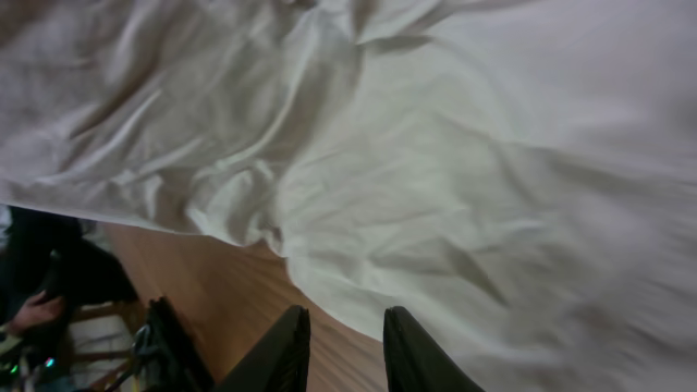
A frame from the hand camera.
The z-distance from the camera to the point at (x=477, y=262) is 0.22 m.
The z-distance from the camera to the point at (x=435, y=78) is 0.23 m.
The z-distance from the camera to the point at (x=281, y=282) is 0.33 m.
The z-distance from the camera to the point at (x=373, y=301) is 0.26 m.
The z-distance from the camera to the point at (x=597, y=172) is 0.18 m.
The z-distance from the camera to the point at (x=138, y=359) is 0.47 m.
